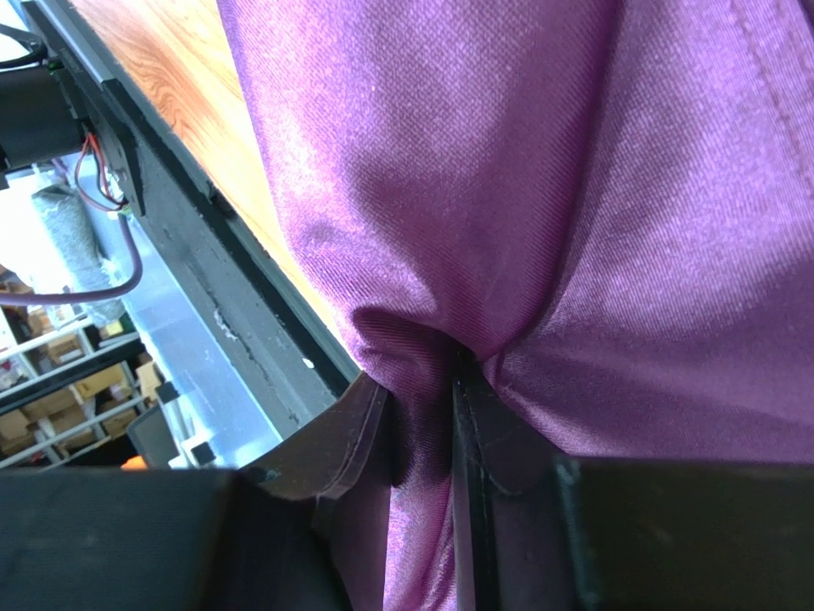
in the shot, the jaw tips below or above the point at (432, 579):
Above
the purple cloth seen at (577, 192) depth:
9 centimeters
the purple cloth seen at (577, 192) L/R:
Right
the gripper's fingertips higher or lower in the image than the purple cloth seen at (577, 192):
Lower
